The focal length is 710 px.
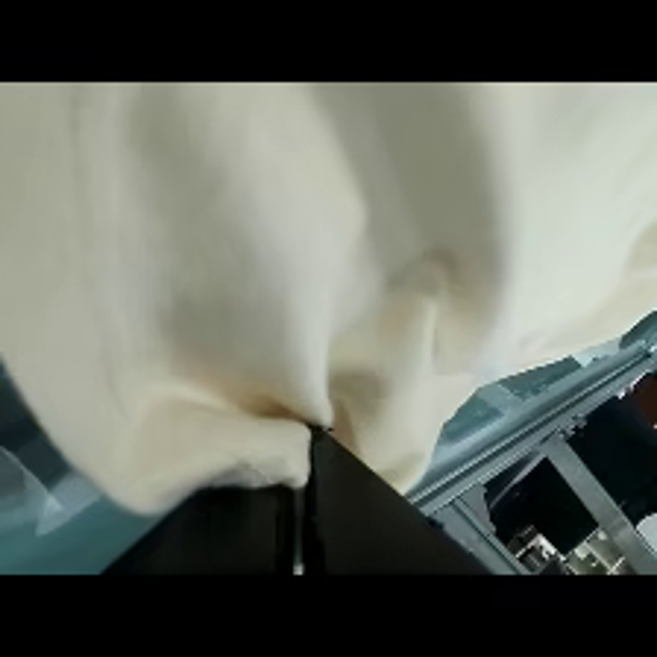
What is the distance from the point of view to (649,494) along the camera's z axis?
0.642m

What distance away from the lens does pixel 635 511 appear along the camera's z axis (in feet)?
2.105
